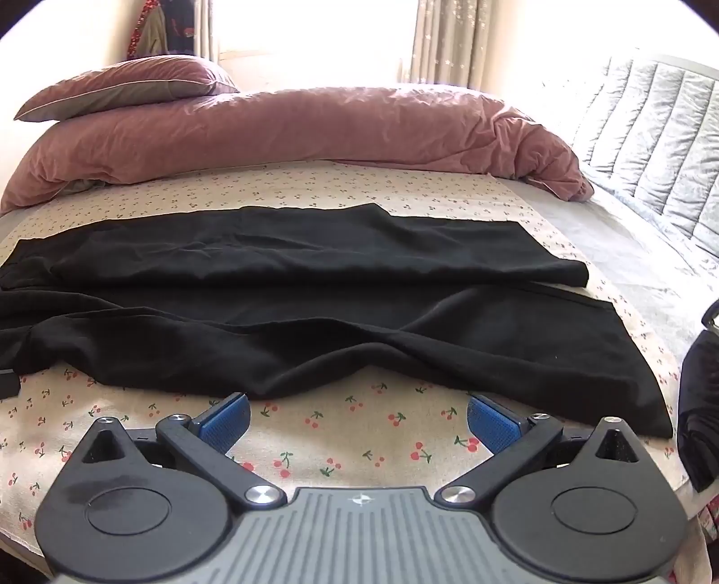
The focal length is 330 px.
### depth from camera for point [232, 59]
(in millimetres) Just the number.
1757

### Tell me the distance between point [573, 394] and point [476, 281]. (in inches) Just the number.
6.4

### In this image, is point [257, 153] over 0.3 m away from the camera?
Yes.

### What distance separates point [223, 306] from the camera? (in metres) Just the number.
0.292

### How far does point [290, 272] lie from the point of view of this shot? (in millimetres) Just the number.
319

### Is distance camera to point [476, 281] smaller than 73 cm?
Yes.

